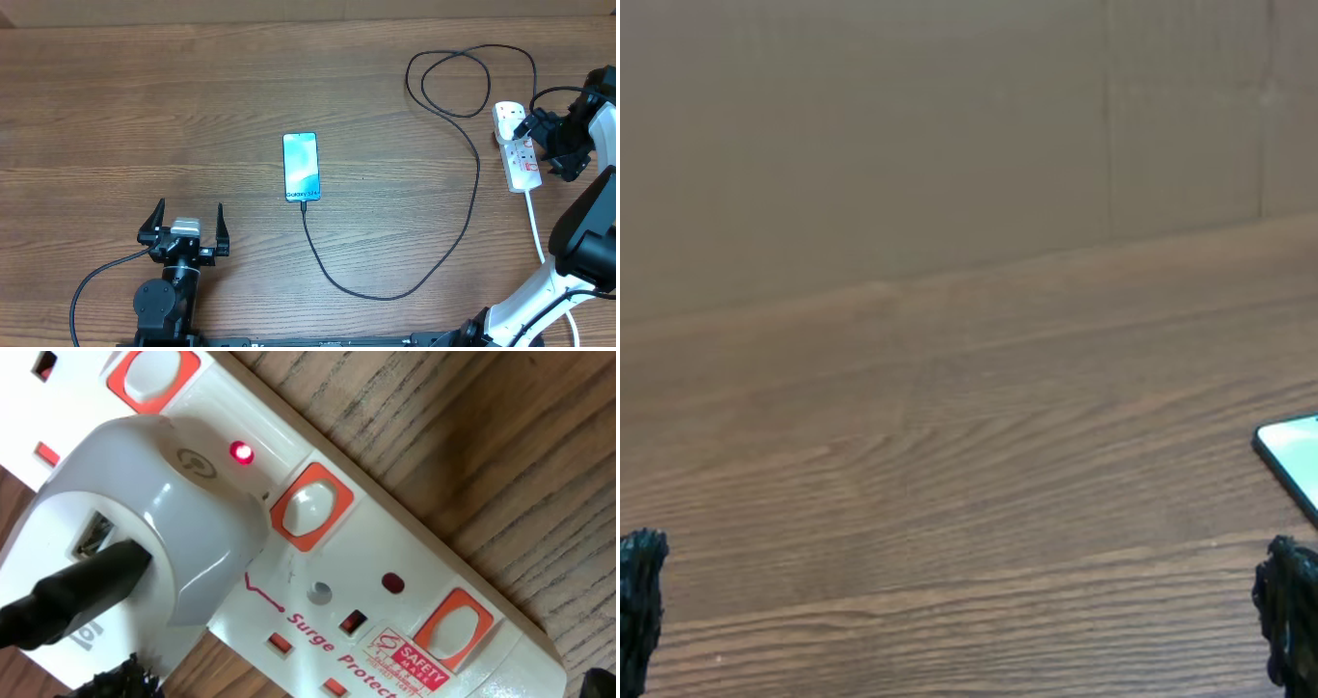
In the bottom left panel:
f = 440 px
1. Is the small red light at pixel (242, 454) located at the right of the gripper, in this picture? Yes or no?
no
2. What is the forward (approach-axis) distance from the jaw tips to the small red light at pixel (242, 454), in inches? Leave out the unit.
1.6
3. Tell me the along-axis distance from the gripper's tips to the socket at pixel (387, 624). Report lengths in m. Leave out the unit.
0.030
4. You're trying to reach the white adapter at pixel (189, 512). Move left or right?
left
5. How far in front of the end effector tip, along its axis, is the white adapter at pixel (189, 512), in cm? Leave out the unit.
0.9
